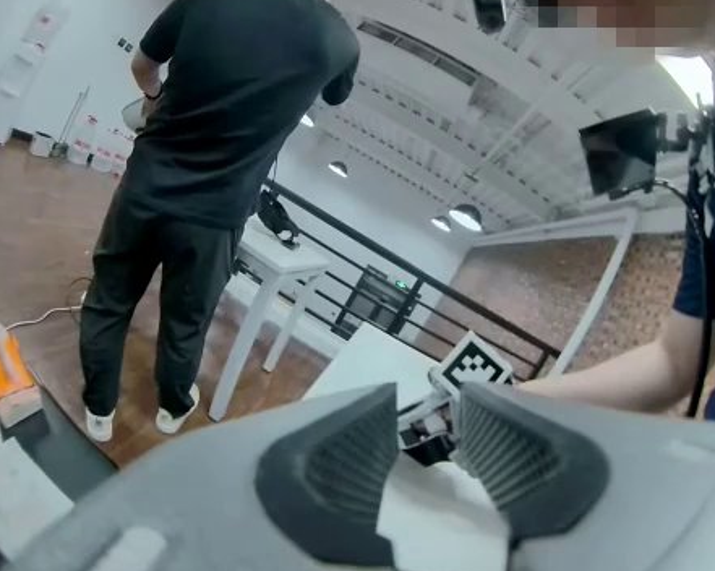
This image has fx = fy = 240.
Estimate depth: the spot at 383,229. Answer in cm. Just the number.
487.7
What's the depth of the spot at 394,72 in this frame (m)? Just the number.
2.006
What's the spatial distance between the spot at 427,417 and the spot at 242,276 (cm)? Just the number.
219.0
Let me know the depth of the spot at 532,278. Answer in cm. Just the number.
283.2
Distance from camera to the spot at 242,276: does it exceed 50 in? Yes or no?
Yes
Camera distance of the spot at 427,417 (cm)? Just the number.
23.9
